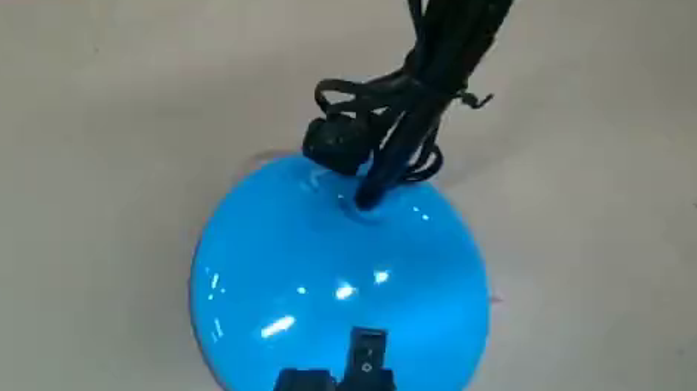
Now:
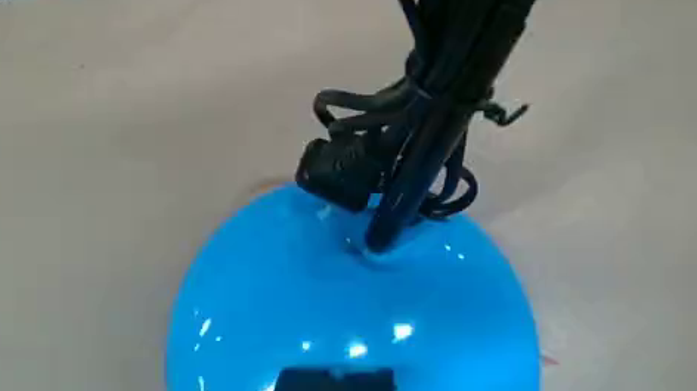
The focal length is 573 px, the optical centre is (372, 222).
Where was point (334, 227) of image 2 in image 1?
[328, 191]
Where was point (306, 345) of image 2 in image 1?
[304, 293]
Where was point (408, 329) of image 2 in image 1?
[385, 275]
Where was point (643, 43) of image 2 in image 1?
[568, 45]
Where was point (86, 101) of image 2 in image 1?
[102, 82]
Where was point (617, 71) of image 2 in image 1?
[548, 68]
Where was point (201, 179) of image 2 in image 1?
[208, 152]
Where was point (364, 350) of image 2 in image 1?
[351, 292]
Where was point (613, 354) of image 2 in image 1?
[545, 296]
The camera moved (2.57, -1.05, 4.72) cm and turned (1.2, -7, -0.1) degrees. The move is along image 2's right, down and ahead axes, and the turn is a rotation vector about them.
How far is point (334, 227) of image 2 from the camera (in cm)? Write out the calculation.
Match in image 1: (328, 191)
Lens distortion: small
With the camera's turn undone = (328, 191) rotated by (-1.2, 7, 0.1) degrees = (398, 203)
Parallax in x = 398 - 334 = 64 px
Pixels from centre = 398 - 372 = 26 px
Depth = (focal length · move right - pixels from centre · move ahead) / parallax = (573 · 2.57 - 26 · 4.72) / 64 = (1472.61 - 122.72) / 64 = 1349.89 / 64 = 21.1 cm
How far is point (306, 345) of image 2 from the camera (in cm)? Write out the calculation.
Match in image 1: (304, 293)
Lens distortion: small
With the camera's turn undone = (304, 293) rotated by (-1.2, 7, 0.1) degrees = (374, 305)
Parallax in x = 374 - 306 = 68 px
Pixels from centre = 374 - 372 = 2 px
Depth = (focal length · move right - pixels from centre · move ahead) / parallax = (573 · 2.57 - 2 · 4.72) / 68 = (1472.61 - 9.44) / 68 = 1463.17 / 68 = 21.5 cm
